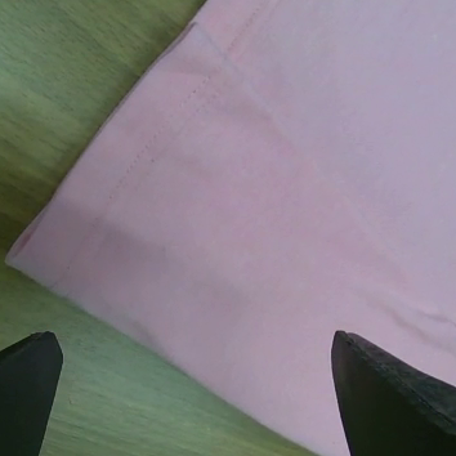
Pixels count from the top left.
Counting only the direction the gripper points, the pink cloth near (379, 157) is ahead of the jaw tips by 116 millimeters.
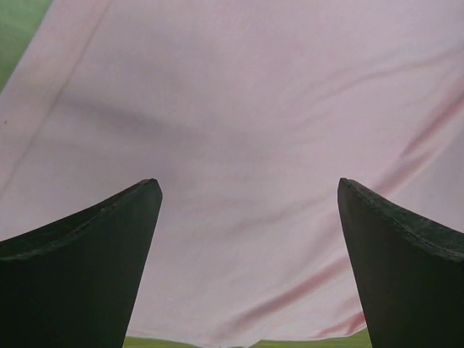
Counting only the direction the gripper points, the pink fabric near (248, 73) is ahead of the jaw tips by 101 millimeters.
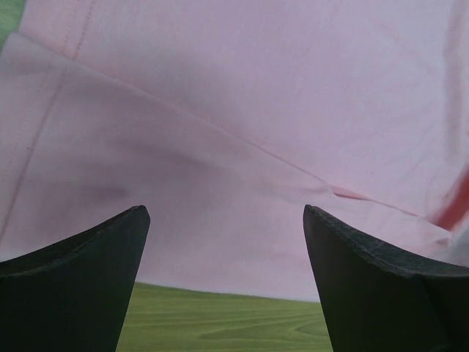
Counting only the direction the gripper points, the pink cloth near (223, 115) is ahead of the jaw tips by 59 millimeters.
